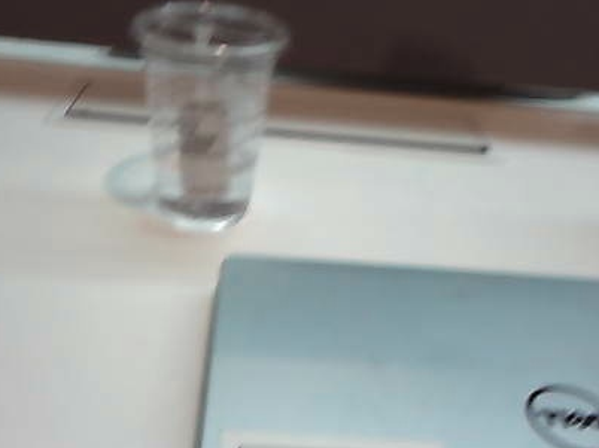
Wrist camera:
- Assess if the laptop @ (x=461, y=374) is at a larger distance from the camera than the point at (x=549, y=85).
- no
- Report the depth value at the point at (x=79, y=81). Answer in centimeters. Answer in a sentence.
- It's 65.5 cm away.
- Find the distance between the point at (x=350, y=97) and the camera. Answer in centimeters. Answer in a sentence.
- It's roughly 69.8 cm from the lens.
- How far off is the point at (x=300, y=148) from whoever took this picture in centimeters? Tell me briefly.
- 57.5 cm.
